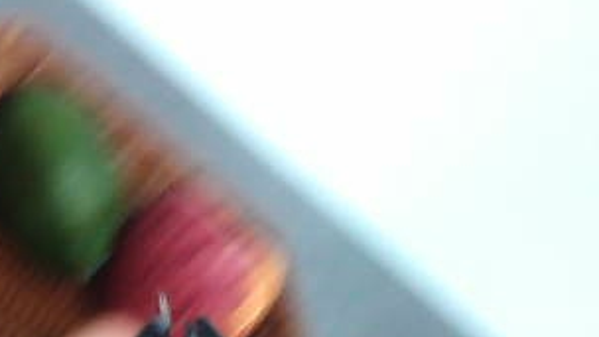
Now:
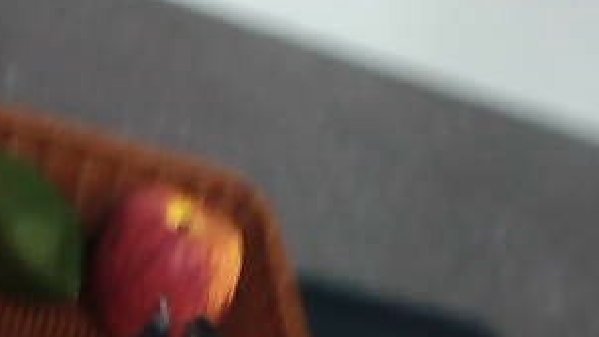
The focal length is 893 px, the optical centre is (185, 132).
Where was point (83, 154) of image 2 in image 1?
[130, 142]
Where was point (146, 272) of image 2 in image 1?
[188, 263]
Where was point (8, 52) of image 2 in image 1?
hidden
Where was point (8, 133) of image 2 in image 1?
[66, 91]
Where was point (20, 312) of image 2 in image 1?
[23, 273]
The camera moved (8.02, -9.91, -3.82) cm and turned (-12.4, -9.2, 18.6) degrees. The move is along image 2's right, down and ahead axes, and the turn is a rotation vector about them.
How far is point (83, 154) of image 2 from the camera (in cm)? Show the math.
In image 1: (130, 142)
Lens distortion: small
With the camera's turn undone = (130, 142) rotated by (12.4, 9.2, -18.6) degrees = (246, -57)
Shift in y = -57 - 154 = -211 px
Pixels from centre = -57 - 132 = -189 px
Depth = (focal length · move down - pixels from centre · move ahead) / shift = (893 · (-9.91) - (-189) · (-3.82)) / (-211) = (-8849.63 - 721.98) / (-211) = -9571.61 / (-211) = 45.4 cm
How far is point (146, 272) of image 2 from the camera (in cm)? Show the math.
In image 1: (188, 263)
Lens distortion: small
With the camera's turn undone = (188, 263) rotated by (12.4, 9.2, -18.6) degrees = (341, 41)
Shift in y = 41 - 272 = -231 px
Pixels from centre = 41 - 132 = -91 px
Depth = (focal length · move down - pixels from centre · move ahead) / shift = (893 · (-9.91) - (-91) · (-3.82)) / (-231) = (-8849.63 - 347.62) / (-231) = -9197.25 / (-231) = 39.8 cm
